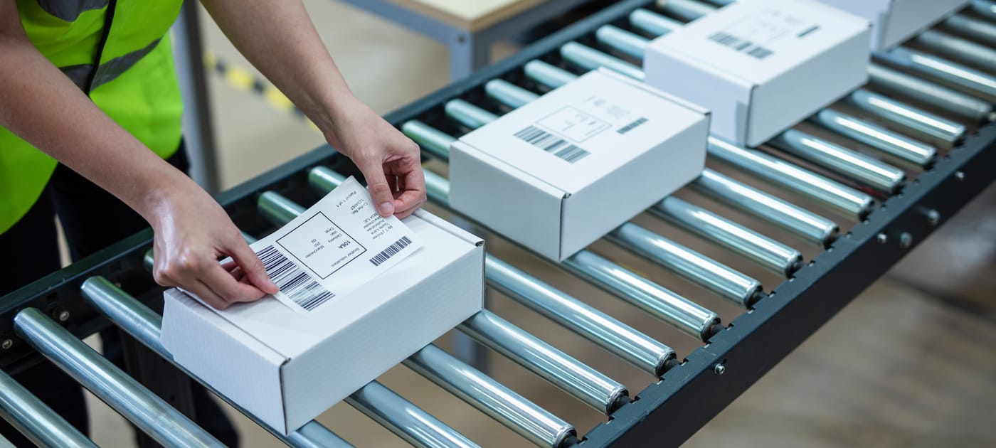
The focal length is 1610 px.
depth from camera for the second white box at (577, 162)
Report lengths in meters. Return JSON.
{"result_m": 1.640}
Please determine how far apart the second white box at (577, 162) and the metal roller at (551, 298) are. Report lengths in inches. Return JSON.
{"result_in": 6.1}
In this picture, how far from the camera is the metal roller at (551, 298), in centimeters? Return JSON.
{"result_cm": 156.9}
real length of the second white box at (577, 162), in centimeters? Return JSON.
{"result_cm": 28.0}
